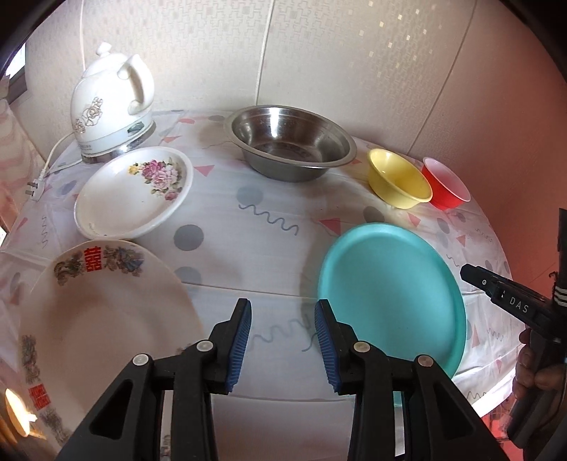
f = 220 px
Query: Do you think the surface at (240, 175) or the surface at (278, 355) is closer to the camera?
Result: The surface at (278, 355) is closest.
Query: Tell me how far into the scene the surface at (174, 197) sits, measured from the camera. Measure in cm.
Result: The camera is 21.6 centimetres from the surface at (174, 197).
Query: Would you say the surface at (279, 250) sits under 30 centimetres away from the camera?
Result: yes
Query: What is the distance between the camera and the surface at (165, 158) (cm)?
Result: About 23.5 centimetres.
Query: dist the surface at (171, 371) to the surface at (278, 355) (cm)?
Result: Around 10.4 centimetres.
